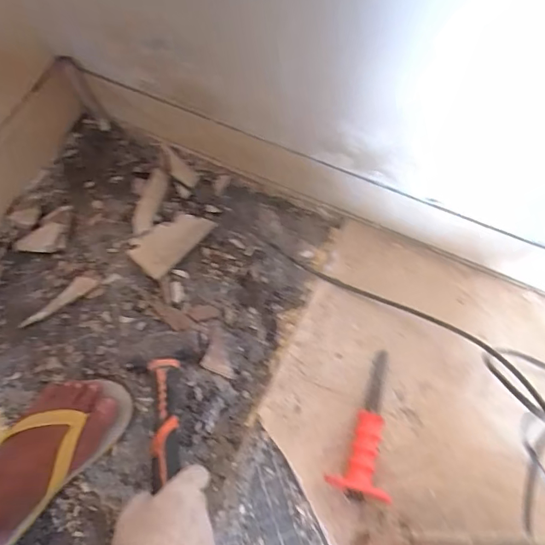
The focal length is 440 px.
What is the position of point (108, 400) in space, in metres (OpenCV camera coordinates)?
(-0.205, 0.161, 0.558)

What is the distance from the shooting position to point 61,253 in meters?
0.660

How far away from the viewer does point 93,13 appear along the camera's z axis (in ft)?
1.534

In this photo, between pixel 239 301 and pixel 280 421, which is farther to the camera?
pixel 239 301

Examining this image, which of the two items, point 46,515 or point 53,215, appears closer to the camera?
point 46,515

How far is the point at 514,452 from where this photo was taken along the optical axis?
0.561m

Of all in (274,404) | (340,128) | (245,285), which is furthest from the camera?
(245,285)

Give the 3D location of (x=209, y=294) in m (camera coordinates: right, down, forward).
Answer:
(-0.091, 0.032, 0.644)

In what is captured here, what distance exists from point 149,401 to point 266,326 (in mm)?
187

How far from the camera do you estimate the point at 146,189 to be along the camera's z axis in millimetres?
682

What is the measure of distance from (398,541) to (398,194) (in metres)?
0.413

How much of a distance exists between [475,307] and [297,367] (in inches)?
10.71

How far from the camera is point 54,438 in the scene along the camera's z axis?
54.6 centimetres

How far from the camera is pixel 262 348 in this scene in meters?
0.623

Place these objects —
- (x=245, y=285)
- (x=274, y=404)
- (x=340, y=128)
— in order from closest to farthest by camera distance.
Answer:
(x=340, y=128) → (x=274, y=404) → (x=245, y=285)

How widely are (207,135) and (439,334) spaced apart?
0.440 meters

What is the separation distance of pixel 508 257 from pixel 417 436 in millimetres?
288

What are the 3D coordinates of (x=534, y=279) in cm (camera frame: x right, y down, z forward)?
(38.9, 1.1, 64.1)

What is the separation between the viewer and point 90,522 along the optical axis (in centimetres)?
55.1

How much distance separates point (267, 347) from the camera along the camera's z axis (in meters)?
0.623

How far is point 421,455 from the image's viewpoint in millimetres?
568

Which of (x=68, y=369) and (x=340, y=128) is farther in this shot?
(x=68, y=369)

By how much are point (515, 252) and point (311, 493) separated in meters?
0.435
